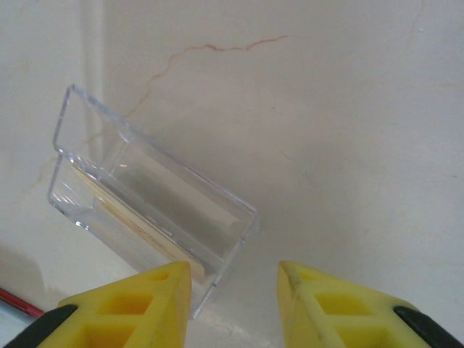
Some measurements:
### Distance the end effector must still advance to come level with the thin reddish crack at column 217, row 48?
~118 millimeters.

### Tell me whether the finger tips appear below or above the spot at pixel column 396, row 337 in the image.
Above.

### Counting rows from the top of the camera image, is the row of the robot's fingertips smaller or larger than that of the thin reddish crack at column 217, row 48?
Larger.

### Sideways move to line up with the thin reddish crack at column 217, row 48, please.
Left: 10 millimeters.

